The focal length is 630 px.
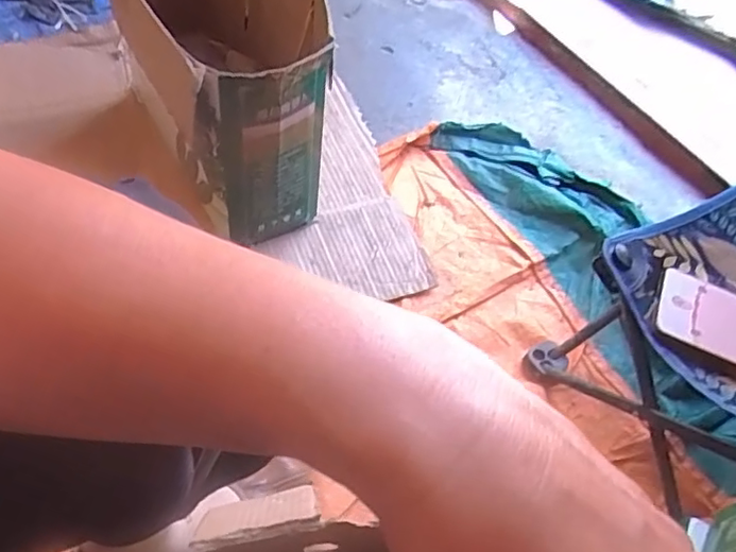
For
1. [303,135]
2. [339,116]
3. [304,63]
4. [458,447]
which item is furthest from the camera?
[339,116]

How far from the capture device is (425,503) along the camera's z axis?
0.13 m

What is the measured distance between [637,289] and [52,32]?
36.67 inches

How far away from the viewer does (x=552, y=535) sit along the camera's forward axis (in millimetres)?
133

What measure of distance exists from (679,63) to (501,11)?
33.7 cm

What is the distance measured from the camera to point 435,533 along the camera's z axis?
13.3 centimetres

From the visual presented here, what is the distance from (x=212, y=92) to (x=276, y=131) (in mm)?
89

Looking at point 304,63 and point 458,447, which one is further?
point 304,63

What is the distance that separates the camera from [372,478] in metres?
0.14

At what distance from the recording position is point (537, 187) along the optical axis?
36.32 inches

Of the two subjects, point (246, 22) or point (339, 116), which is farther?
point (339, 116)

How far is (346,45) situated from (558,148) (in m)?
0.41

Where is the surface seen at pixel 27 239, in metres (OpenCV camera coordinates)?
(-0.089, -0.010, 0.157)

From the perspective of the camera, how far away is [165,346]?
14.8 centimetres

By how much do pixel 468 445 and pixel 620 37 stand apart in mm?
1276

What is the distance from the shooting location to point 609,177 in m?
1.01

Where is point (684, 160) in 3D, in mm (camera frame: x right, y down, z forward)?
(482, -172, 1038)

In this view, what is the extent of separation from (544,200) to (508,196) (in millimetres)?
50

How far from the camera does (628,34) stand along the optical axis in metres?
1.24

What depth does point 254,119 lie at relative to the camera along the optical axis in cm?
64.8

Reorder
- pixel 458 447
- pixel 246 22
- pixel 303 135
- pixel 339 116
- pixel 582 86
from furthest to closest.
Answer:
pixel 582 86, pixel 339 116, pixel 246 22, pixel 303 135, pixel 458 447

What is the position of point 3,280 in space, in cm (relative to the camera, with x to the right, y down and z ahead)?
(-9.4, 0.1, 15.4)

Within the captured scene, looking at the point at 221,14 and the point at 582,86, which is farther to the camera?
the point at 582,86
